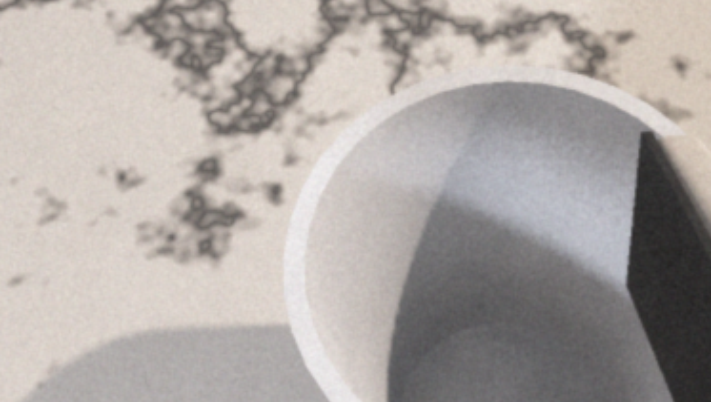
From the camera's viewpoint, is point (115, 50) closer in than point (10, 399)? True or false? false
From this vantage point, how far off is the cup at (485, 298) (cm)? 23.4 centimeters
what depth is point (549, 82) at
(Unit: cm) 18.2 centimeters
